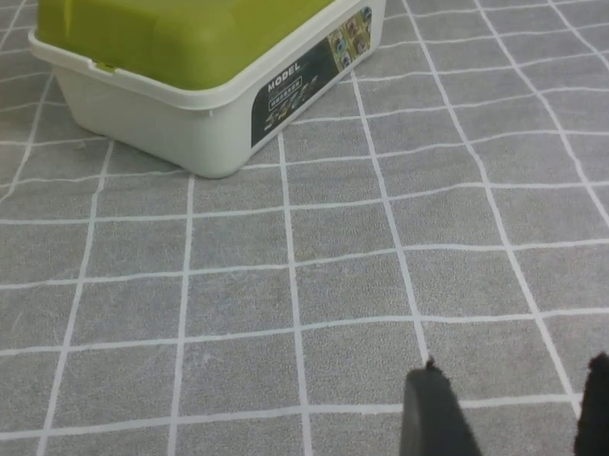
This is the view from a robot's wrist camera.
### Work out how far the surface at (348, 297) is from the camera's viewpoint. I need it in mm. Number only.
296

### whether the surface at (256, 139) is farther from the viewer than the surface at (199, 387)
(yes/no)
yes

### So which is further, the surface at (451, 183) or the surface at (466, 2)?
surface at (466, 2)

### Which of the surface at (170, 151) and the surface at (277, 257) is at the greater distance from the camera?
surface at (170, 151)

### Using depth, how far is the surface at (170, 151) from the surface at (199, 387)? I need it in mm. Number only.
153

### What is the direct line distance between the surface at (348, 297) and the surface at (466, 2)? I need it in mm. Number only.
316

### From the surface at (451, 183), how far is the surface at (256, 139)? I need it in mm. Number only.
105

